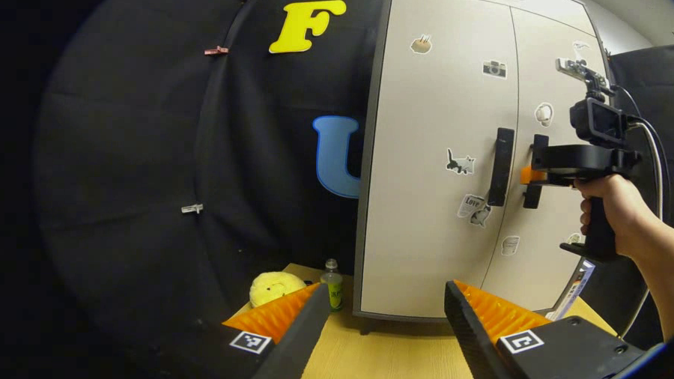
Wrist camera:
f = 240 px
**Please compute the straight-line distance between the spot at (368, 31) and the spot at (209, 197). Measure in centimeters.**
Around 93.6 centimeters

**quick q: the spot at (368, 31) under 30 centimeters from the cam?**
No

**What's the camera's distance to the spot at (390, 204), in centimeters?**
Around 41.2 centimeters

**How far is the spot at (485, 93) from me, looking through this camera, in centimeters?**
Around 31.8 centimeters

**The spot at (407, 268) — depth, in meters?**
Around 0.433 meters

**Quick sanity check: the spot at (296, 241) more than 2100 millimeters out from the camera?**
No

